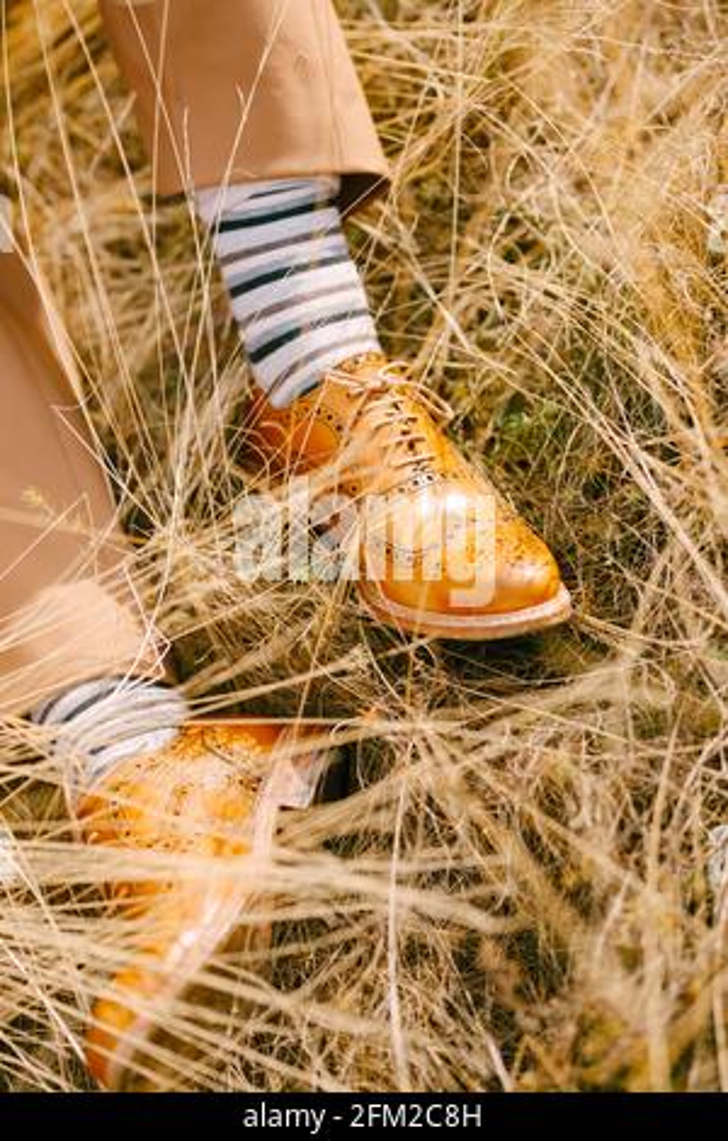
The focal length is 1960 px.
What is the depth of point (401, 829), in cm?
117.4
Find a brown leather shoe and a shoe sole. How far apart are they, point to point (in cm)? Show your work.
Brown leather shoe: pixel (185, 911), depth ≈ 110.7 cm
Shoe sole: pixel (471, 622), depth ≈ 117.1 cm
Gap across the image ≈ 23.2 cm
Depth gap = 117.1 - 110.7 = 6.4 cm
Total distance = sqrt(gap across the image^2 + depth gap^2) = sqrt(23.2^2 + 6.4^2) = 24.1 cm
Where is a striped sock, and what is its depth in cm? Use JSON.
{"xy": [289, 280], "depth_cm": 122.4}
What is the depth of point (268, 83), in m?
1.19
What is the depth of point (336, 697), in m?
1.25
